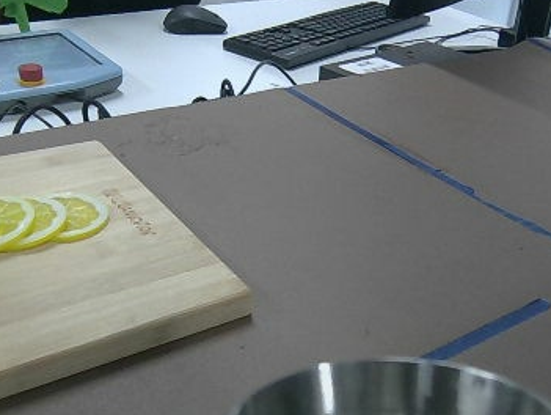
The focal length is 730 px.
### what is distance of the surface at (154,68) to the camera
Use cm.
112.4

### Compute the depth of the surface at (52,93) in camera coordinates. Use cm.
94.8

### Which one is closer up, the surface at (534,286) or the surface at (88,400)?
surface at (88,400)

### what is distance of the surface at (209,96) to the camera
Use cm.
103.6

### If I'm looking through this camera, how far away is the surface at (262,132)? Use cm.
66.8

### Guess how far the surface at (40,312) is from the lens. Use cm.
39.4

